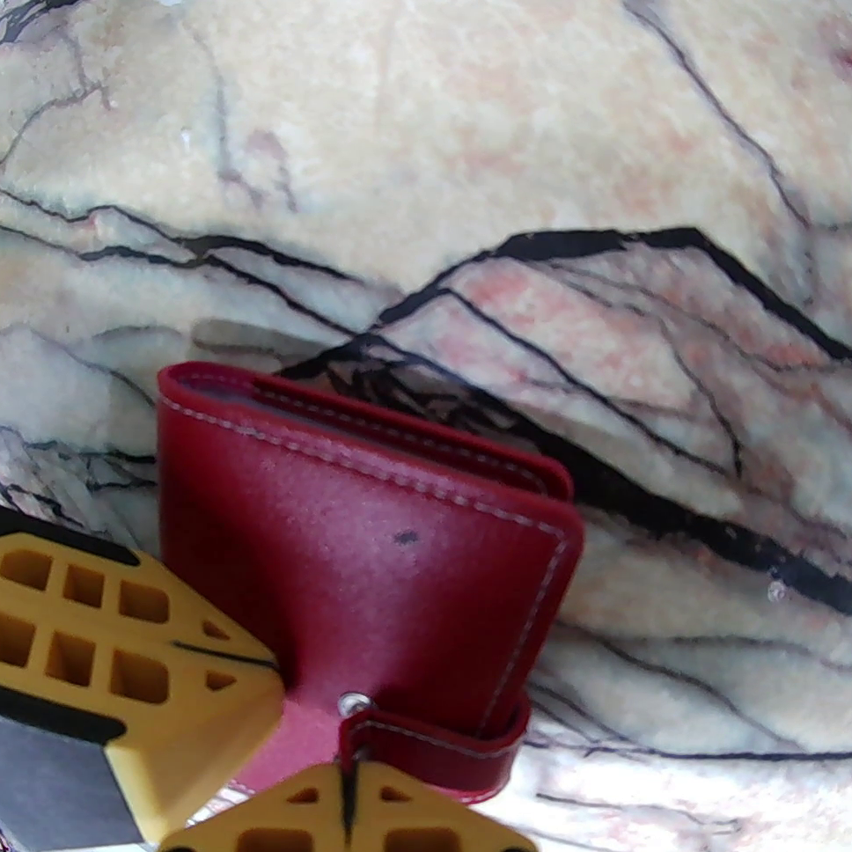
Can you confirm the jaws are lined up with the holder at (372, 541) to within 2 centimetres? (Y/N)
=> N
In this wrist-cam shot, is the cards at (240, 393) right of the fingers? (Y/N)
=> N
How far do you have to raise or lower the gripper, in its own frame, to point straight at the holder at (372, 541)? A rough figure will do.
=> 3 centimetres up
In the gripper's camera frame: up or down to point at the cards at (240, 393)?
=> up
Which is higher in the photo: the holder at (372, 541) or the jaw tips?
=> the holder at (372, 541)
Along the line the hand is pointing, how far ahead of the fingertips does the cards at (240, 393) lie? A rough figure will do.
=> about 4 centimetres
